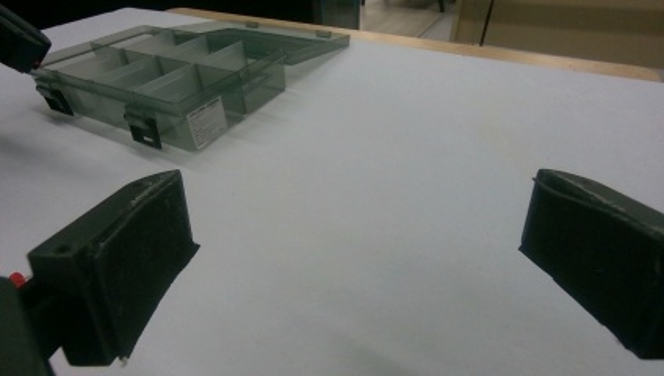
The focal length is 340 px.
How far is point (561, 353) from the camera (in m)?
0.137
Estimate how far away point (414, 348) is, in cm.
14.2
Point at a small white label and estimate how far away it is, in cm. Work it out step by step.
Location: (205, 119)
Endpoints: (202, 105), (213, 138)
Apparent size = √((213 - 202)² + (138 - 105)²) = 35 px
Physical size ≈ 2.7 cm
Depth = focal length × physical size / apparent size = 340 × 2.7 / 35 = 26.2 cm
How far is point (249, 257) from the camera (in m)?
0.182
